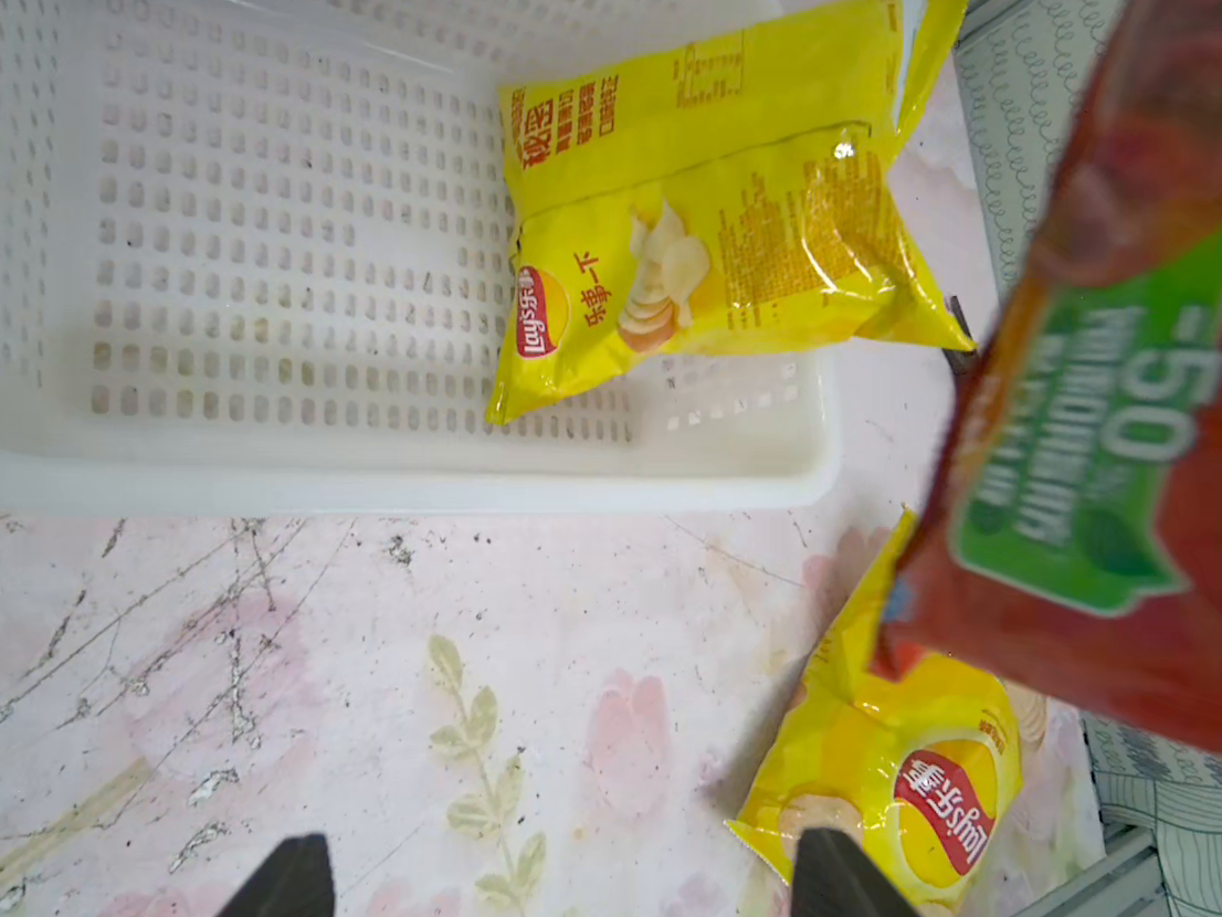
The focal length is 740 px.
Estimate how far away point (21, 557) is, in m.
0.265
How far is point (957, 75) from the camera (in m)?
0.700
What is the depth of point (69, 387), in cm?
28.0
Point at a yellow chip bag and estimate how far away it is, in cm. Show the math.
Position in the image: (889, 760)
Opposite edges: (805, 675), (1020, 783)
Apparent size = sqrt((1020 - 805)^2 + (783 - 675)^2) = 241 px
True size: about 12.9 cm
Depth = focal length * true size / apparent size = 740 * 12.9 / 241 = 39.6 cm
